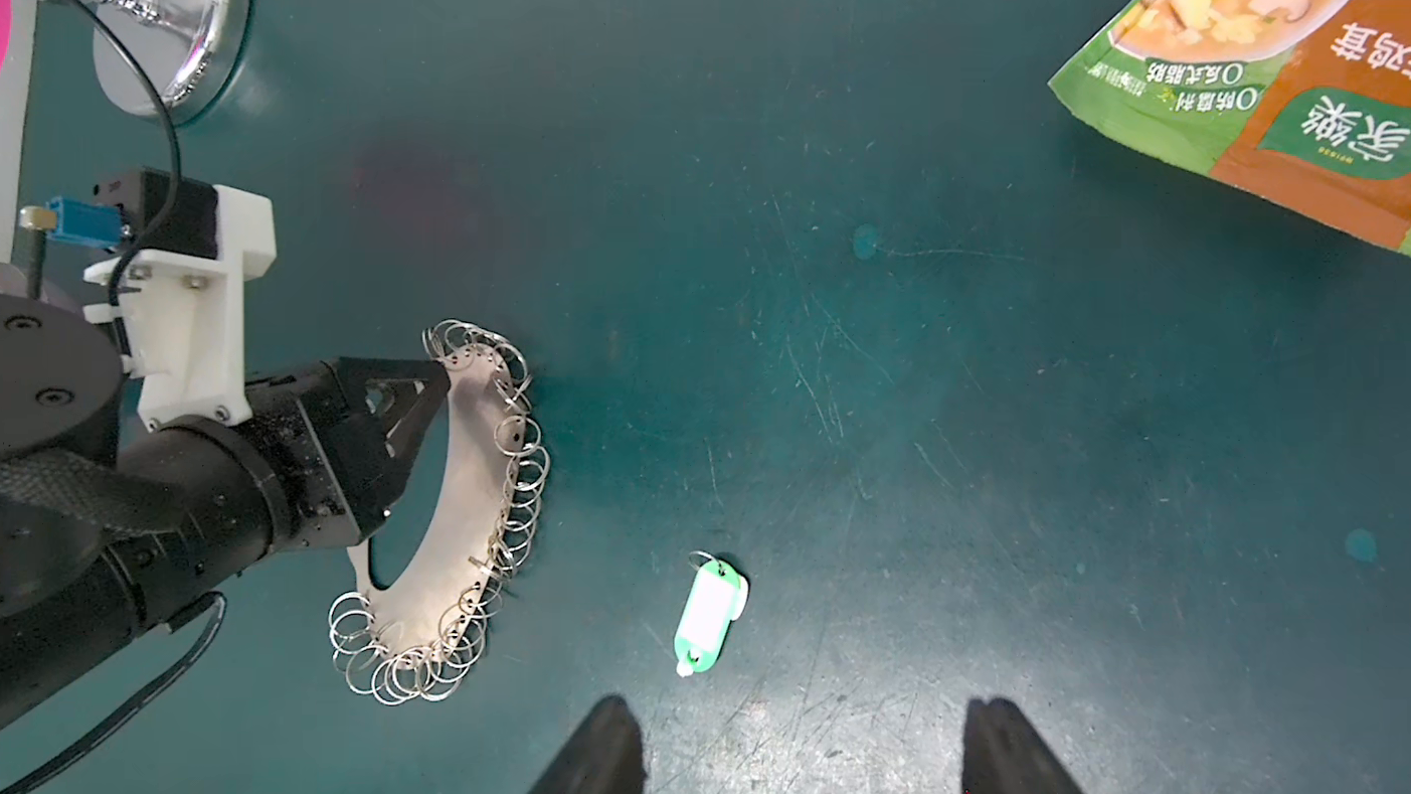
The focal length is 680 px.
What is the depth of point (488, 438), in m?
0.37
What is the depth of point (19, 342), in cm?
17.3
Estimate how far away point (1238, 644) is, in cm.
24.5
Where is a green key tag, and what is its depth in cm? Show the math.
Position in the image: (717, 598)
Endpoints: (696, 672), (725, 562)
Span in the image = sqrt((725 - 696)^2 + (672 - 562)^2) = 114 px
Real span: about 5.0 cm
Distance = focal length * real span / span in the image = 680 * 5.0 / 114 = 29.8 cm
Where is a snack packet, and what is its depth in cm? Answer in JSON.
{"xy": [1300, 64], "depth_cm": 24.0}
